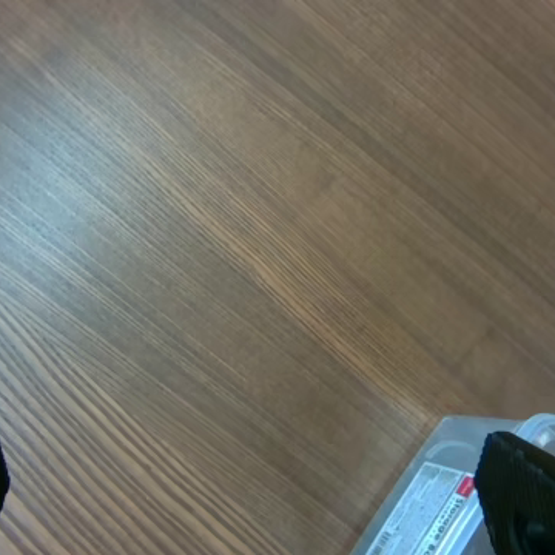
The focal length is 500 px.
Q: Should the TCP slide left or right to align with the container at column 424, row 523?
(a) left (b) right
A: (b) right
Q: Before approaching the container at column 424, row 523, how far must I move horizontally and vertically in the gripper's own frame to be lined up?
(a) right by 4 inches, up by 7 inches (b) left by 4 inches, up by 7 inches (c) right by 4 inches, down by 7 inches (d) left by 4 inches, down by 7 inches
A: (c) right by 4 inches, down by 7 inches
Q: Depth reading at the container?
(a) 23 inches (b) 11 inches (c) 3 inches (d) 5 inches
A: (b) 11 inches
